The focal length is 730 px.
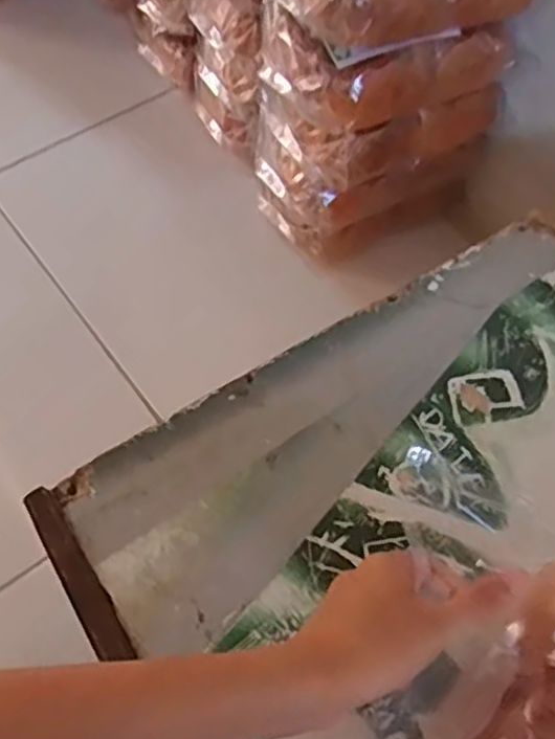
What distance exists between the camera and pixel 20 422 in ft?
3.376

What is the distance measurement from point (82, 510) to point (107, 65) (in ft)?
2.352

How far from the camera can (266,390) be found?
0.465 meters

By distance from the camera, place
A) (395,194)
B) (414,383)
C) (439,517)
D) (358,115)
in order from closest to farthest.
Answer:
(439,517) < (414,383) < (358,115) < (395,194)

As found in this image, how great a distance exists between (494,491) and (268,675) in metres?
0.205

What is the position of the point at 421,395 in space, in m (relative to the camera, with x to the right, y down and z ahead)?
(0.090, 0.016, 0.462)

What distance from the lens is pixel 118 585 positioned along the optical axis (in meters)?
0.407

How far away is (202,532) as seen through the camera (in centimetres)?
42.2

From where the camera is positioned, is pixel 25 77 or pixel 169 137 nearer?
pixel 169 137

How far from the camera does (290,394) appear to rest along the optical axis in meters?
0.463

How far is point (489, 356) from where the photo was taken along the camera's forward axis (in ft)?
1.554

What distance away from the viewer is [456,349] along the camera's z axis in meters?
0.477

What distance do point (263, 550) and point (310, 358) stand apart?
12.9cm

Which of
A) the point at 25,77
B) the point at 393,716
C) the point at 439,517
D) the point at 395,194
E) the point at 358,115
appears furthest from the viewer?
the point at 25,77

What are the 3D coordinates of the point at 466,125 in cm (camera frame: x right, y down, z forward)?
(16.2, -21.0, 64.0)

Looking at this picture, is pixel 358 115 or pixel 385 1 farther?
pixel 358 115

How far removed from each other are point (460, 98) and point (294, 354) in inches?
11.07

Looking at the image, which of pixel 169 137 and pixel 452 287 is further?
pixel 169 137

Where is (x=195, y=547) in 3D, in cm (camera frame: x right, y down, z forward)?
(-4.8, 10.3, 41.8)

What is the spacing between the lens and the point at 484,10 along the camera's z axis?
0.539 metres

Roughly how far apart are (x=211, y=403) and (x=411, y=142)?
1.008 ft

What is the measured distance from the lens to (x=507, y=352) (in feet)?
1.566

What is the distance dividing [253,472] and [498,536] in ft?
0.471
